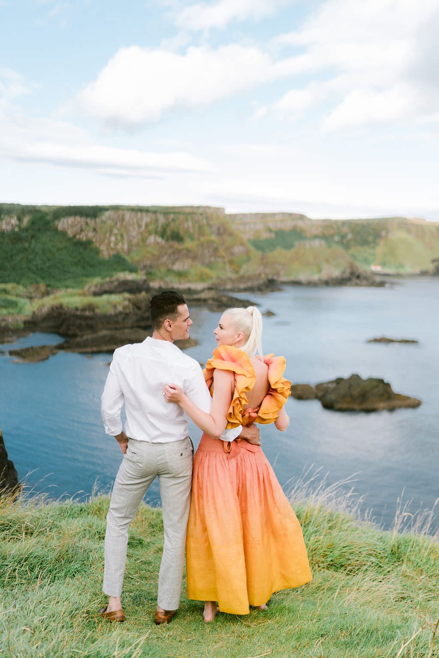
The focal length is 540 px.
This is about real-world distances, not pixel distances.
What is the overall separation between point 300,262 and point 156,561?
66.1 meters

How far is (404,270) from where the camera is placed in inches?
2963

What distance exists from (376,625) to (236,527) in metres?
0.84

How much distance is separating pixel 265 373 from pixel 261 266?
194 ft

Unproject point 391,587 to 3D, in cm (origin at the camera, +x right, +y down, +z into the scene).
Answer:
(116, 174, 362)

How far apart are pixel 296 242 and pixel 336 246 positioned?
6.03 metres

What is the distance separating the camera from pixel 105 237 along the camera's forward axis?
51.5m

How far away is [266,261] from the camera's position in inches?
2493

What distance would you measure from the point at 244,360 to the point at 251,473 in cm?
63

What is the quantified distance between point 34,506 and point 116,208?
5232cm

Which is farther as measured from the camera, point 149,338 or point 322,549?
point 322,549

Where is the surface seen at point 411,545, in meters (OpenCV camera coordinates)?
(1.62, 1.83, 4.56)

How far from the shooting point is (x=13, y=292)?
43.3m

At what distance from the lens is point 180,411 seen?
2.60 meters

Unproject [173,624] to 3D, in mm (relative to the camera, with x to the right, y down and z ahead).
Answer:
(-235, 1500, 2734)

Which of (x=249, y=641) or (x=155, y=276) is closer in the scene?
(x=249, y=641)

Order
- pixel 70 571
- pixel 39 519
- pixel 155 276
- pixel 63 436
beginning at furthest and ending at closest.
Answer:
pixel 155 276 → pixel 63 436 → pixel 39 519 → pixel 70 571

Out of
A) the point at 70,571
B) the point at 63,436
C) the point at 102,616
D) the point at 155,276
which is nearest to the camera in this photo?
the point at 102,616

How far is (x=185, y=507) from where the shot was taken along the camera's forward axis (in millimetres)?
2707

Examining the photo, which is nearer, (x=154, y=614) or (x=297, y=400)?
(x=154, y=614)

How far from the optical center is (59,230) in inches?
1951

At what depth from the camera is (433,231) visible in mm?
76062

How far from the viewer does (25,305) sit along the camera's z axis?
42406 mm
